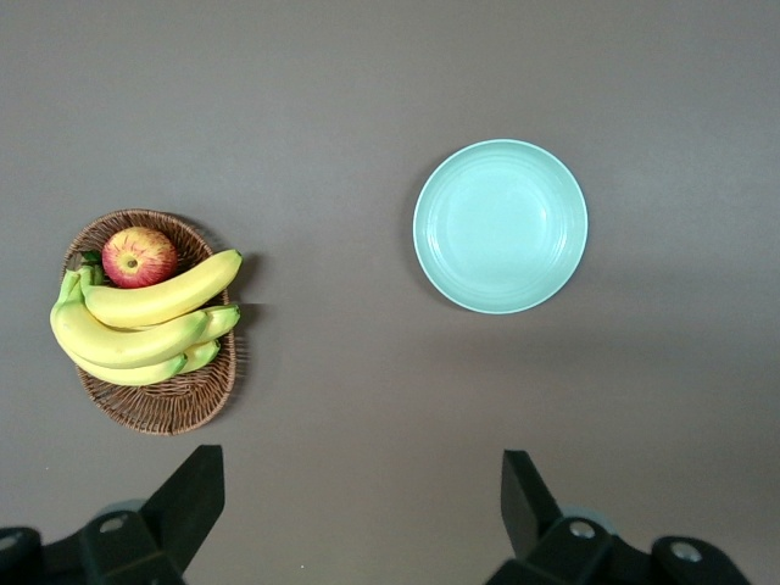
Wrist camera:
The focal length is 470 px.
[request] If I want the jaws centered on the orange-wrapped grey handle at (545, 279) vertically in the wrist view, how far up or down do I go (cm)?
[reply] not in frame
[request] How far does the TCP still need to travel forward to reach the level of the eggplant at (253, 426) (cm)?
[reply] eggplant not found
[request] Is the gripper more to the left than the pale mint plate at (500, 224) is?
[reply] yes
